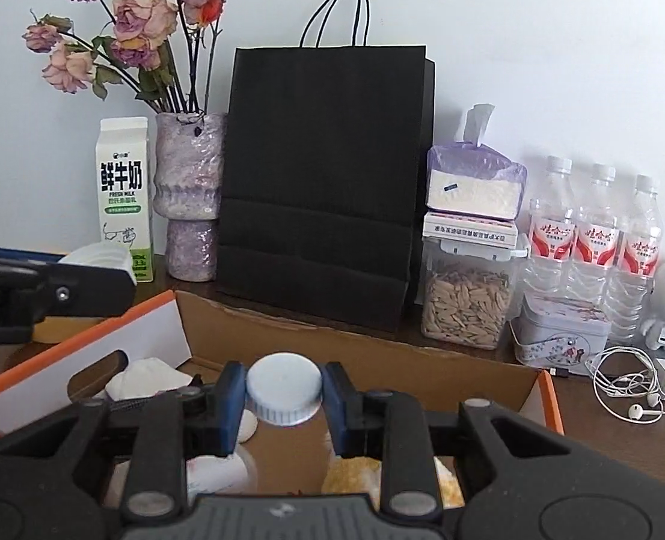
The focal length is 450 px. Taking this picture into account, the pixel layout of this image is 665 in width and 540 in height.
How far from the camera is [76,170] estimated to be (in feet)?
2.600

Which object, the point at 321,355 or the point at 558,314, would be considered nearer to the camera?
the point at 321,355

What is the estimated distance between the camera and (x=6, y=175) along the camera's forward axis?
2.915ft

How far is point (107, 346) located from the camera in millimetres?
311

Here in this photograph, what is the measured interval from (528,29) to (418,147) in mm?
249

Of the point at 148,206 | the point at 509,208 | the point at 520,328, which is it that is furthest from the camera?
the point at 148,206

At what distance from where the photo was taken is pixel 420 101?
1.461 feet

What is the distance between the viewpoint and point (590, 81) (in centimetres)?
47.3

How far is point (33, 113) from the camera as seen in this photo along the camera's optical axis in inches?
31.67

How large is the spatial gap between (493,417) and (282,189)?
1.572 ft

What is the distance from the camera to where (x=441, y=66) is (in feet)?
1.755

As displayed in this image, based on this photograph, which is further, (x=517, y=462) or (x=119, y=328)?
(x=119, y=328)

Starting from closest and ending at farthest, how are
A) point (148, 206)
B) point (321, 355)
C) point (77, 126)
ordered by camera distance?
point (321, 355), point (148, 206), point (77, 126)

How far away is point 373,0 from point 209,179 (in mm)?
339

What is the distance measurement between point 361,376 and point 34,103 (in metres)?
0.944

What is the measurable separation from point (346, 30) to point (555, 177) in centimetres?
33.7

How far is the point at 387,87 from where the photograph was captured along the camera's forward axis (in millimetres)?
461

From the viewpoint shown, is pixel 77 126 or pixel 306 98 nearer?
pixel 306 98

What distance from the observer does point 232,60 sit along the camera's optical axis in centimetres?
62.3

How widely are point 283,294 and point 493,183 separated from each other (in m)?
0.290

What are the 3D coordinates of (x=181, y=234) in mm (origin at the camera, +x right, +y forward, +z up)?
(-213, 607, 50)

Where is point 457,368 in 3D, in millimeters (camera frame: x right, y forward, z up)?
(96, 326, -74)

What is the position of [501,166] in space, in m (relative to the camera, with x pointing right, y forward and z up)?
(0.174, 0.426, 0.105)
